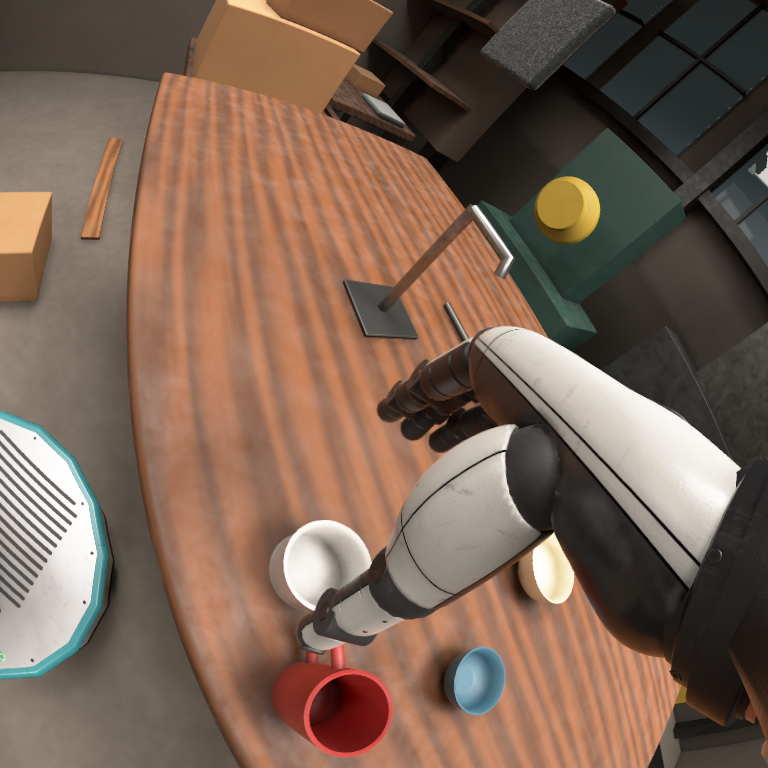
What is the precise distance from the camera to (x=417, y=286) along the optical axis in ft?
2.381

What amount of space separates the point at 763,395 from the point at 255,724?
209.1 centimetres

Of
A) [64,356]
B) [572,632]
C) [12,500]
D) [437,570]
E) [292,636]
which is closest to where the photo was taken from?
[437,570]

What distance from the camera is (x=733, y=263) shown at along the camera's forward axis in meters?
1.802

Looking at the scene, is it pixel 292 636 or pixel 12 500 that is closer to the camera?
pixel 292 636

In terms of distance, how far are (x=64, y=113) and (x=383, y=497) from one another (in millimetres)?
2912

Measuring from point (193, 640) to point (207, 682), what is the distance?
4.0 cm

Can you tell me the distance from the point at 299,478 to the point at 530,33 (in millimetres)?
2646

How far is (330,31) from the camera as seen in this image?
996 millimetres

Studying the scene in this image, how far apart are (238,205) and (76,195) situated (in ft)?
5.028

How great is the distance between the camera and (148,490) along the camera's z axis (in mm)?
293

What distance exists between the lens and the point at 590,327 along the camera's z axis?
6.415 ft

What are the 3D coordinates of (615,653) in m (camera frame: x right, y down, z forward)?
(0.452, 0.527, 0.522)

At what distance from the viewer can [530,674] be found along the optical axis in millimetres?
405

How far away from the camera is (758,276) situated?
5.191ft

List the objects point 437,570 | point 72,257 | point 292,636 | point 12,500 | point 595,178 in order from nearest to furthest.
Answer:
point 437,570 → point 292,636 → point 12,500 → point 72,257 → point 595,178

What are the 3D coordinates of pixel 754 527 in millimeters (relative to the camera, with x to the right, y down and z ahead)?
(65, 25, 41)

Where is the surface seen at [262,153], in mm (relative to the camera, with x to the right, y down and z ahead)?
(-256, -485, 679)

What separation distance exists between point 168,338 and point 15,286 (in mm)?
1188

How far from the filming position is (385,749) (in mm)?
265

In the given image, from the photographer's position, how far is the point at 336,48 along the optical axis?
40.50 inches

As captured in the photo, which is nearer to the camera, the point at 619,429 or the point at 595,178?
the point at 619,429

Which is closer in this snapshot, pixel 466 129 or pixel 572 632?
pixel 572 632
